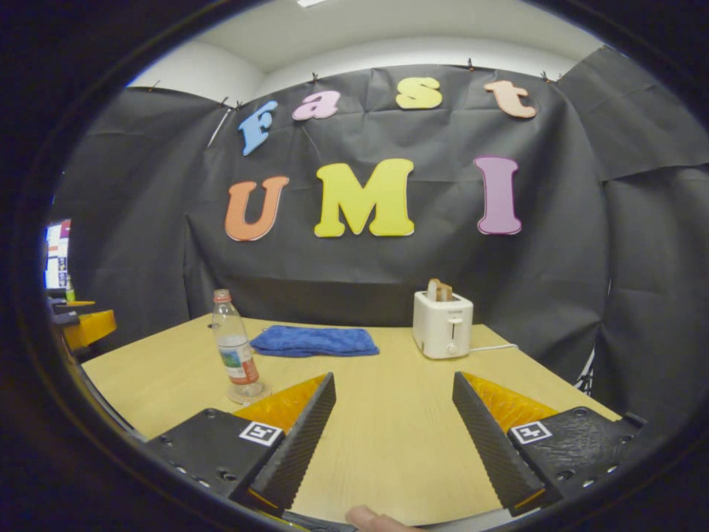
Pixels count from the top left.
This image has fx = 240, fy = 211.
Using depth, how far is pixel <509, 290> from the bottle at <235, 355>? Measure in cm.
80 cm

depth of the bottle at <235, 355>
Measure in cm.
33 cm

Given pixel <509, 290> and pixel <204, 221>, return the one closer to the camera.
pixel <509, 290>

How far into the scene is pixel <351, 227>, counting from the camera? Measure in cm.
83 cm

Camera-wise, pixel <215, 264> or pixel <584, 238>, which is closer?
pixel <584, 238>

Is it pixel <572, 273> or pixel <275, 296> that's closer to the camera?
pixel <572, 273>

